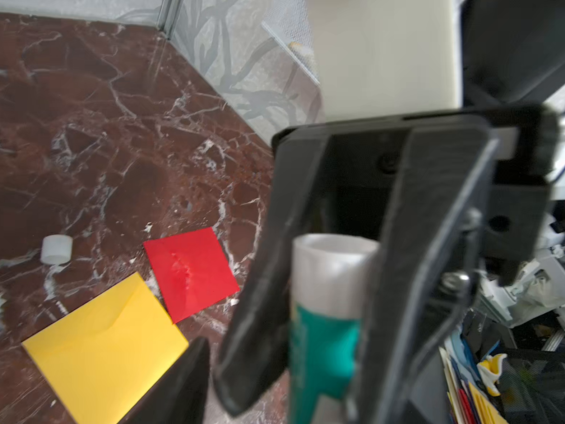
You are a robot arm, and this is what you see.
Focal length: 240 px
Estimate how far from the lens the point at (60, 92) is.
Answer:
It's 36.3 cm away.
So is the point at (270, 79) further from the camera than 130 cm, would you say? Answer yes or no.
Answer:
no
Report the depth value at the point at (141, 145).
Answer:
That's 40.7 cm.
Depth estimate for the point at (77, 30), please.
Answer:
44.7 cm or so.
Figure out whether the point at (28, 266) or the point at (79, 95) is nearer the camera.
Answer:
Should be the point at (28, 266).
Tell me if the point at (110, 128) is beyond 30 cm from the camera. Answer yes or no.
Answer:
yes
